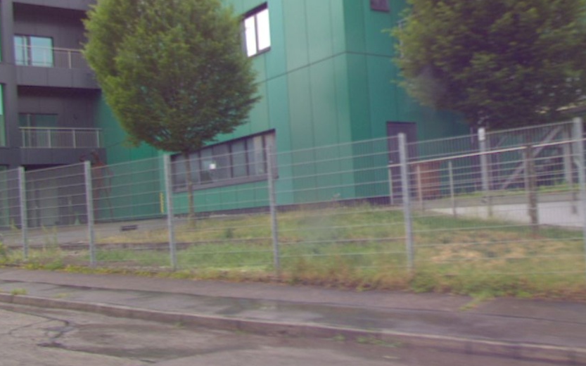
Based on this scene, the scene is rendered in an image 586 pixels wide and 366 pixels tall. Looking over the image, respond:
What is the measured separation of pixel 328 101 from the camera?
19.9m

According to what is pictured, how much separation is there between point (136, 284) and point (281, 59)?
11282 mm

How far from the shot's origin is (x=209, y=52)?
17806 millimetres

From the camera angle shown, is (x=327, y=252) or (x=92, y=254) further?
(x=92, y=254)

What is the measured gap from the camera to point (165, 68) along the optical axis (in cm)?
1747

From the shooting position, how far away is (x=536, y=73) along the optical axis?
421 inches

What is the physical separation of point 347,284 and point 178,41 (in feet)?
30.4

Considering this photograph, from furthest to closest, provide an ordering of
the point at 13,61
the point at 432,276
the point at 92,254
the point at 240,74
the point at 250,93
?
the point at 13,61 → the point at 240,74 → the point at 250,93 → the point at 92,254 → the point at 432,276

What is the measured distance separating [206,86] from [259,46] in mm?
6064

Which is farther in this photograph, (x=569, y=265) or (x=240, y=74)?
(x=240, y=74)

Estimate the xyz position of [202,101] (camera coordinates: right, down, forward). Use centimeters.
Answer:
(-223, -200, 1826)

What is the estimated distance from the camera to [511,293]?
855 cm

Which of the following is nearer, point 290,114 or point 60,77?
point 290,114

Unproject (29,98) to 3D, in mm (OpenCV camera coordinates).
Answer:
(-14102, -4478, 40513)

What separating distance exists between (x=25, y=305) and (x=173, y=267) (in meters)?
2.52

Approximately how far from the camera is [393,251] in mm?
11832

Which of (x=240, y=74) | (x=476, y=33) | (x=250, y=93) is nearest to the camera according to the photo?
(x=476, y=33)

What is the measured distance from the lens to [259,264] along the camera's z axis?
11566 mm

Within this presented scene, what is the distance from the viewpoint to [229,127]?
61.4 ft

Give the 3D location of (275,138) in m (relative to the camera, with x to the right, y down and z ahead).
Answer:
(-0.50, -1.37, 22.41)

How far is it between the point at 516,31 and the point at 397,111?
950 cm

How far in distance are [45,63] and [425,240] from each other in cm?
3201

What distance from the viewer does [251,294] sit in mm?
10351
